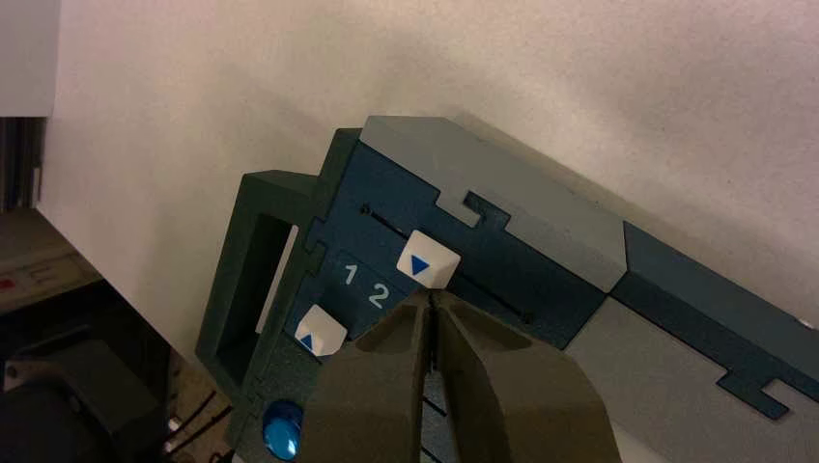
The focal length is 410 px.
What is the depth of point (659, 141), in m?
0.187
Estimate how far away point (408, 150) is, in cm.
14.7
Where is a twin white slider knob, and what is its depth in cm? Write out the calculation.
Position in the image: (320, 331)
Edge pixels: (307, 349), (333, 318)
Size in pixels = √((333 − 307)² + (349 − 318)²) = 40 px
True size ≈ 1.7 cm
Distance from the camera = focal length × true size ÷ size in pixels = 410 × 1.7 ÷ 40 = 17.4 cm
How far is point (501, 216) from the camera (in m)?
0.137
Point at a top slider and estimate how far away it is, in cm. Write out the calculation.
Position in the image: (428, 261)
Edge pixels: (403, 247), (451, 276)
Size in pixels = √((451 − 403)² + (276 − 247)²) = 56 px
True size ≈ 2.0 cm
Distance from the camera = focal length × true size ÷ size in pixels = 410 × 2.0 ÷ 56 = 14.6 cm
